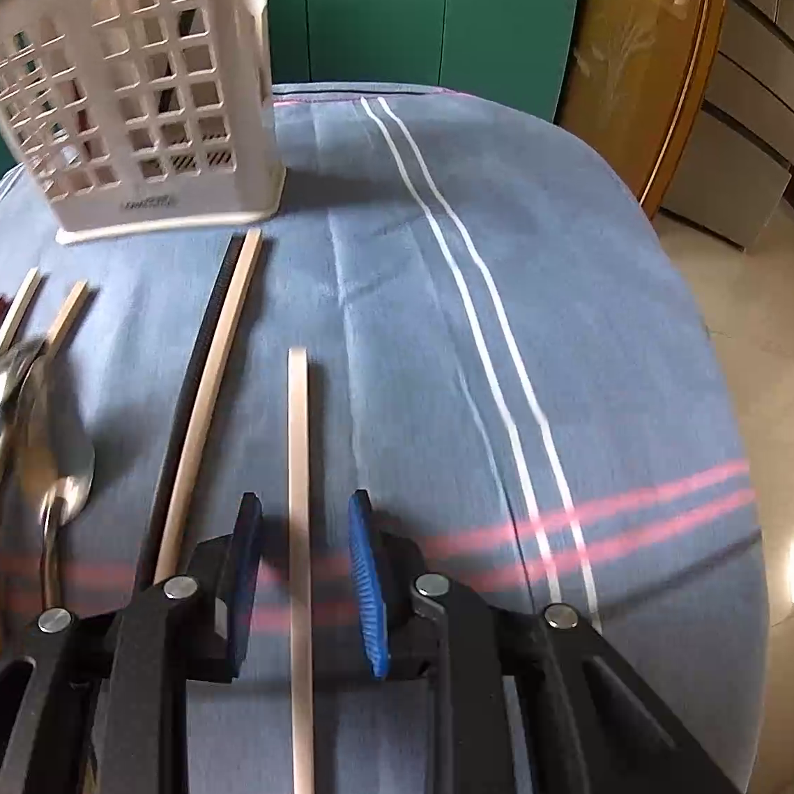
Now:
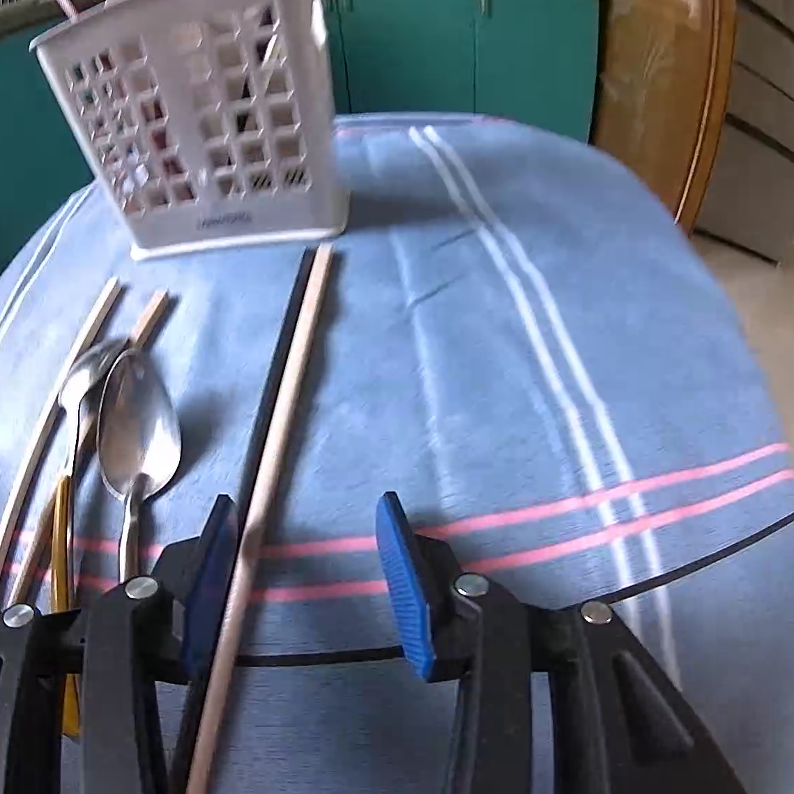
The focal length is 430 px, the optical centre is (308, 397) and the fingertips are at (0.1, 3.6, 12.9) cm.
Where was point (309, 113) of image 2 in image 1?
[234, 90]
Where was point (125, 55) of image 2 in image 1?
[44, 32]
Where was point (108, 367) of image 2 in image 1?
[24, 373]
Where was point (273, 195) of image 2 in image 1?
[197, 177]
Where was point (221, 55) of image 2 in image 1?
[147, 29]
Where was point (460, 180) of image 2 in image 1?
[409, 159]
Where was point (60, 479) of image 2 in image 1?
out of view
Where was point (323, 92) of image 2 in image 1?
[253, 67]
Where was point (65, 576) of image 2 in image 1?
out of view
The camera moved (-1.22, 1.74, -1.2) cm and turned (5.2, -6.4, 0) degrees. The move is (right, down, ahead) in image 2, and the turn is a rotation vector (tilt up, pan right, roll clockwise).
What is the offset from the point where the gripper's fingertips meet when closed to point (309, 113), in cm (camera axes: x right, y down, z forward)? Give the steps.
Match in image 1: (234, 90)
Lens distortion: too large to triangulate
Depth by eye ≈ 16.8 cm
Right of the camera ≈ 0.0 cm
Down from the camera ≈ -13.2 cm
Offset = (right, down, depth) - fingertips = (0.0, -13.2, 16.8) - (0.1, 3.6, 12.9) = (-0.1, -16.8, 3.9) cm
Would the fingertips close on that exact spot? no
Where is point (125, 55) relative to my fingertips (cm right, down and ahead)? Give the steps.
Match in image 1: (44, 32)
Lens distortion: too large to triangulate
Depth by eye ≈ 13.8 cm
Right of the camera ≈ -8.6 cm
Down from the camera ≈ -15.9 cm
Offset = (right, down, depth) - fingertips = (-8.6, -15.9, 13.8) - (0.1, 3.6, 12.9) = (-8.7, -19.5, 0.9) cm
Would the fingertips close on that exact spot? no
